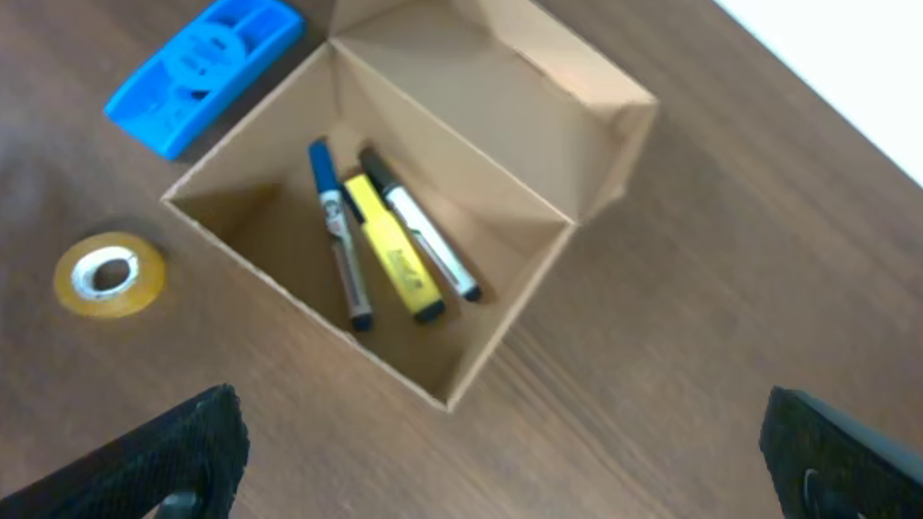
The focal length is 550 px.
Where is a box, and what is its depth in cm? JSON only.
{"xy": [448, 76], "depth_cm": 36.8}
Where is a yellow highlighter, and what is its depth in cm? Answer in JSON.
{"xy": [400, 259], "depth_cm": 39.3}
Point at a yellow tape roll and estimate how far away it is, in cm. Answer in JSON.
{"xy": [116, 249], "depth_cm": 35.1}
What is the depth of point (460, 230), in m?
0.422
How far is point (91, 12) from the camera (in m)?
0.407
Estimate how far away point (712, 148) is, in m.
0.500
